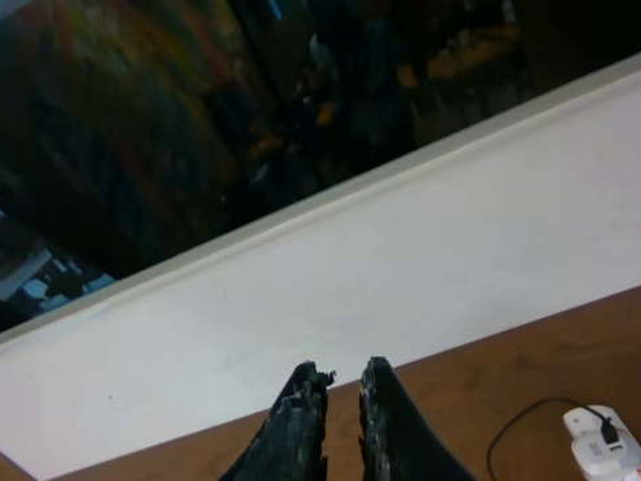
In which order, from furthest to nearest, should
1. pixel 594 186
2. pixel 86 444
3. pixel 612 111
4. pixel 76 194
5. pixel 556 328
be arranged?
pixel 86 444
pixel 76 194
pixel 556 328
pixel 594 186
pixel 612 111

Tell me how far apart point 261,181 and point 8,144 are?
1.422ft

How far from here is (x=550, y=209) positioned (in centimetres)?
68.1

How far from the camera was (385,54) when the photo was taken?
69.8cm

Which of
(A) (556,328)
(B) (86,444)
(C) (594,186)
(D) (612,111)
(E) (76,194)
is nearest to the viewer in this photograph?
(D) (612,111)

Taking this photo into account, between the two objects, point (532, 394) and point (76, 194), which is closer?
point (532, 394)

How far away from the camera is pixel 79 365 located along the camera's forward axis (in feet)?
2.864

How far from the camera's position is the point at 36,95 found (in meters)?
0.718

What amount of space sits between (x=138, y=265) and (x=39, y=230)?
0.607 feet

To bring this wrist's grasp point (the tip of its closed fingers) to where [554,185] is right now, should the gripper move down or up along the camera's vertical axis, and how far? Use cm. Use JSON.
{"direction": "up", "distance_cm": 12.1}

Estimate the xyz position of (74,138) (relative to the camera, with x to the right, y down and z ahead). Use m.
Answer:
(-0.426, -0.177, 0.755)

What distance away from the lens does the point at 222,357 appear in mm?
844

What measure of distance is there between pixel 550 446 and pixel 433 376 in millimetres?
230

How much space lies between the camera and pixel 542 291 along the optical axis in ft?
2.466

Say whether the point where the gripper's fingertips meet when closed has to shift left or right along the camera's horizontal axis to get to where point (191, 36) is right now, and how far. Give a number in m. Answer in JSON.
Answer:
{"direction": "left", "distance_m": 0.206}

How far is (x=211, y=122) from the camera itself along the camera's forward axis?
2.458ft

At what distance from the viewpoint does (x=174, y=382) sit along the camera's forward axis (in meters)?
0.882

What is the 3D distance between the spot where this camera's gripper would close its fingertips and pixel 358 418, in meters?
0.759

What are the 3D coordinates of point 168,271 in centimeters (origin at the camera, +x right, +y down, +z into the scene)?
(-26.9, 5.6, 77.6)

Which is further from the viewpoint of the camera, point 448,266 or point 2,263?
point 2,263

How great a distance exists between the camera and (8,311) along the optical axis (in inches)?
34.80

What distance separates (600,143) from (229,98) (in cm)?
58.8

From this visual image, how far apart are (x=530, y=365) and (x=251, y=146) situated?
606 millimetres

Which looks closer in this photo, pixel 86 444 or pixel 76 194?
pixel 76 194

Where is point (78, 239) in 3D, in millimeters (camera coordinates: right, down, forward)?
(-464, -1, 837)

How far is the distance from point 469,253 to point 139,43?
0.635 metres

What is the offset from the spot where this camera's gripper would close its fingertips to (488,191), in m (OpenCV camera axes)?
(0.261, -0.111, 0.578)
